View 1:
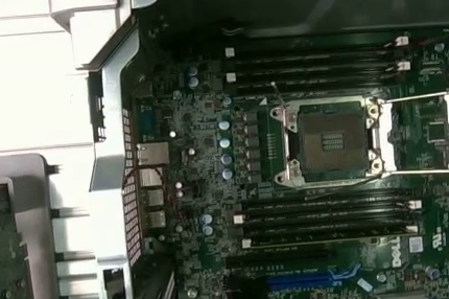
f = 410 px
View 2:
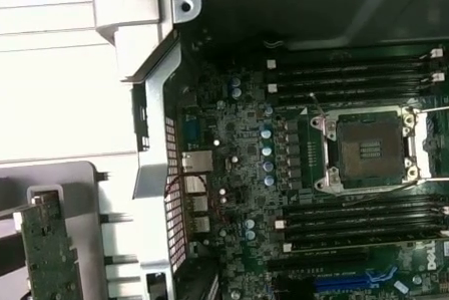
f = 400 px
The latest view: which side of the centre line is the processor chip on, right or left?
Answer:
right
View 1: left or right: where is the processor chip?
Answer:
right
